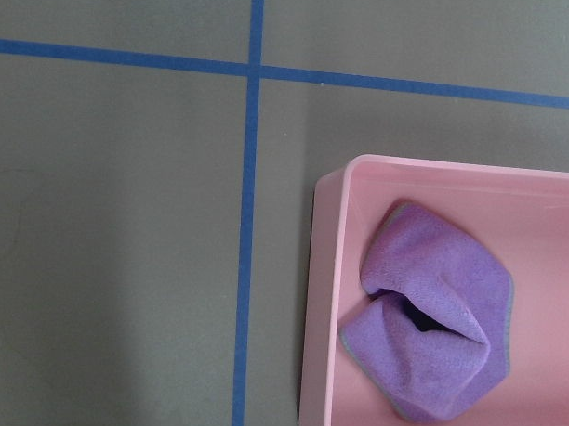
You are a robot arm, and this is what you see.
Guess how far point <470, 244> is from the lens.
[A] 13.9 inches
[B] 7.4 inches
A

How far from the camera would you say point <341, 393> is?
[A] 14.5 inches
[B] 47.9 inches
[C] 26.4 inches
A

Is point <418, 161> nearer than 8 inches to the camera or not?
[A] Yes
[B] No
B

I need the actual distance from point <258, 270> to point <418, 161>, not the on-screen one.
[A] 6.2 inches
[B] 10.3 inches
A

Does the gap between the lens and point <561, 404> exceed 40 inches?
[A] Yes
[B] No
B

